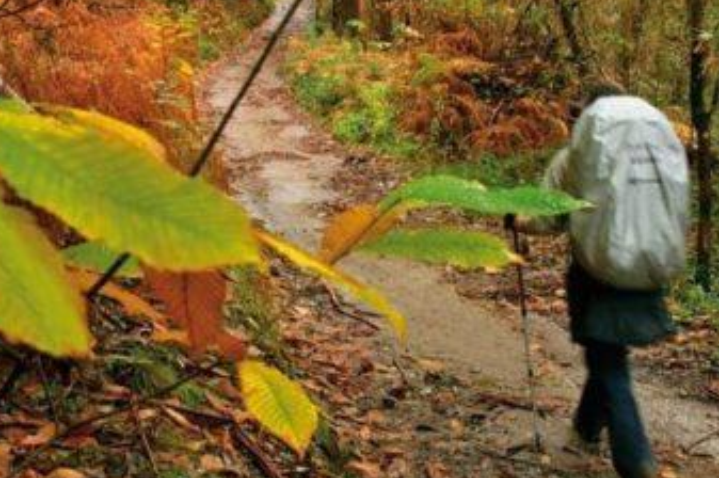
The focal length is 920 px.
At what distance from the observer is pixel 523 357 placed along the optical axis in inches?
254

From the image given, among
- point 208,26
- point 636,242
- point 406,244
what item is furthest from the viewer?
point 208,26

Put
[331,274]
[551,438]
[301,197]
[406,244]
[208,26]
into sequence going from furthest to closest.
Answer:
[208,26], [301,197], [551,438], [406,244], [331,274]

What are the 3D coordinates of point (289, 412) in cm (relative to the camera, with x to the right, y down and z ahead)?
(-10, 25, 135)

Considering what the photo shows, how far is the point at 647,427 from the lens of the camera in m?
5.48

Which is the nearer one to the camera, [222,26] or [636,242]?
[636,242]

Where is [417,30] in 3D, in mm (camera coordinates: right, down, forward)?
(937, -3385, 14871)

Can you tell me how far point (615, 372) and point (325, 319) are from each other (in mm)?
2670

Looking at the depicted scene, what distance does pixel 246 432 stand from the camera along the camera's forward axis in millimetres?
3838

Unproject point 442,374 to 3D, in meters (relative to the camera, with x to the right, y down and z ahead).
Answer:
(0.53, 0.86, 5.90)

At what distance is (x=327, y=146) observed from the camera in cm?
1353

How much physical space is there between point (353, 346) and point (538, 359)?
1.33 metres

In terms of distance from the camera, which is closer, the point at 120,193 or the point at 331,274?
the point at 120,193

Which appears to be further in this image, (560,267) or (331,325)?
(560,267)

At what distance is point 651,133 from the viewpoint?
13.4ft

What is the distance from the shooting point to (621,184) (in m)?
4.06

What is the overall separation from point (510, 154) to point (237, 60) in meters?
13.0

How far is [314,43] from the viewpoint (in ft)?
69.7

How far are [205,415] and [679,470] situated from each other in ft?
9.25

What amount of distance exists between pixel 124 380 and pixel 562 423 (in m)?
2.63

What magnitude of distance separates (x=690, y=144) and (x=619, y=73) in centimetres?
181

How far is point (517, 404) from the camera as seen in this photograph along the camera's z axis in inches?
217

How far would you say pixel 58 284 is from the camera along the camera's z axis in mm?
652
